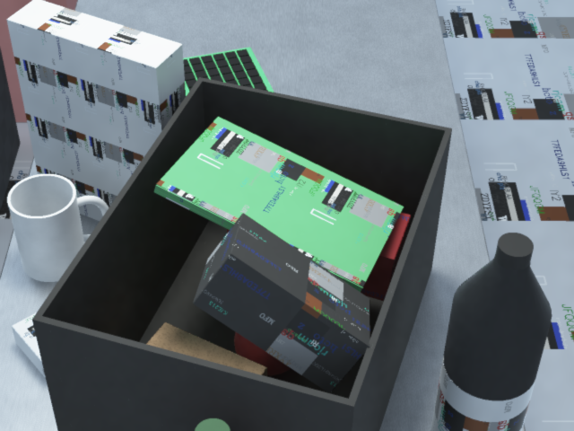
(1) At what distance from the camera does the box located at (92,95) appear?
A) 1.21 m B) 1.94 m
Solution: A
(2) How far is the bottle located at (493,344) from where the picture was taken?
A) 0.90 m B) 0.20 m C) 1.92 m D) 0.42 m
Solution: A
(3) Estimate depth: the point at (117,265).
A) 0.68 m B) 0.27 m C) 0.43 m D) 1.08 m
Solution: D
(4) Camera-to-mug located at (49,233) range?
A) 1.22 m B) 0.70 m C) 2.13 m
Solution: A
(5) please estimate depth for the point at (443,171)
A) 1.16 m B) 0.57 m
Solution: A
